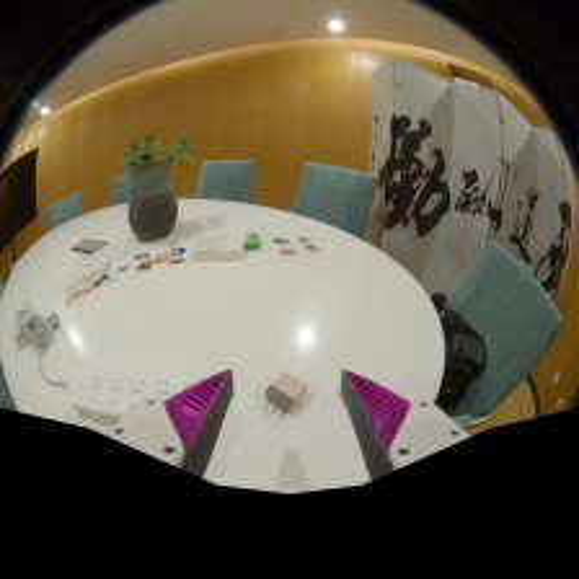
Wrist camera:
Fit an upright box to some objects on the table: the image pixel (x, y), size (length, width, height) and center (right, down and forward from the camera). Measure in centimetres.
beige power adapter: [285, 391], [4.1, 4.1, 3.2], [-0.3, 13.9, 28.2] cm

